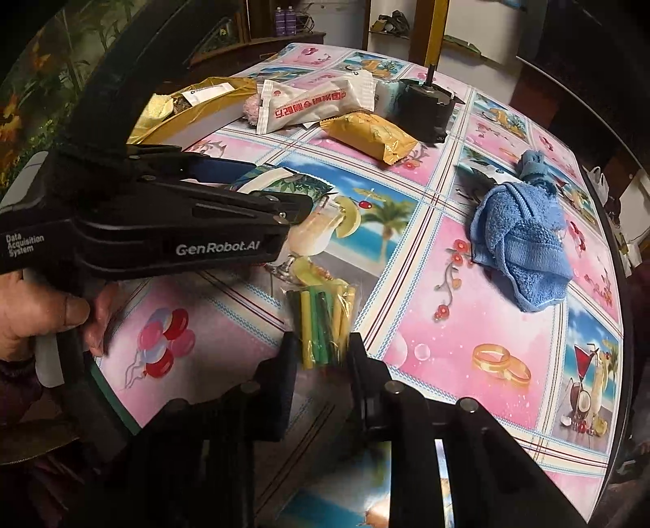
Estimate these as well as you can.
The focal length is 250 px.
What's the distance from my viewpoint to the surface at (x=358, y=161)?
20.8 centimeters, roughly.

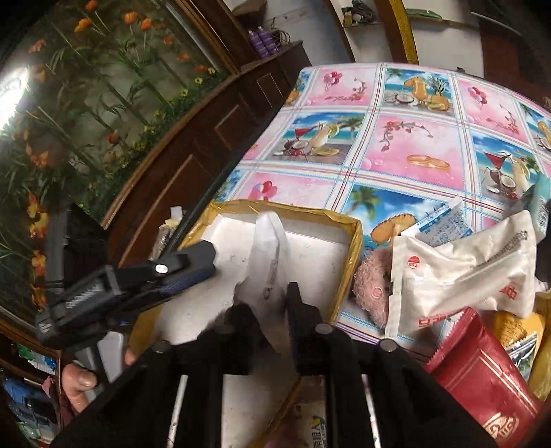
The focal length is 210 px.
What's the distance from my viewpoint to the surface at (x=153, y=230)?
84.5 centimeters, roughly.

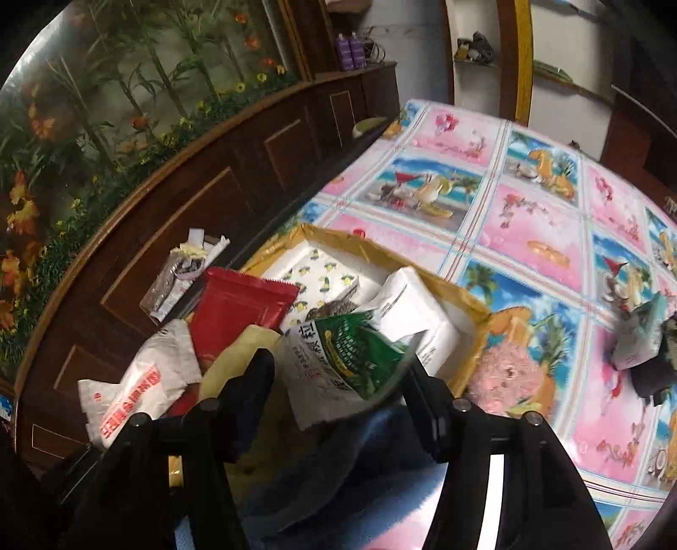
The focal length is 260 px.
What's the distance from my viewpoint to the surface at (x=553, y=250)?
19.6 centimeters, roughly.

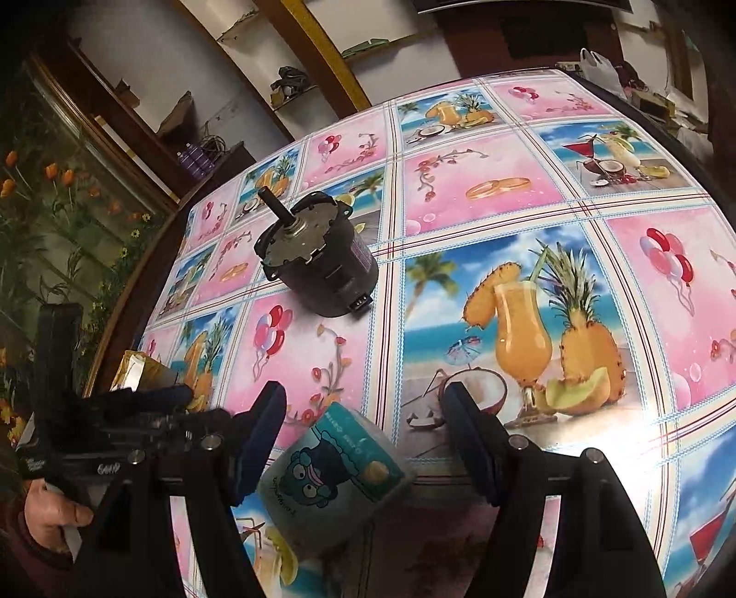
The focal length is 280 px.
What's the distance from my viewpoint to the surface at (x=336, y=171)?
32.1 centimeters, roughly.

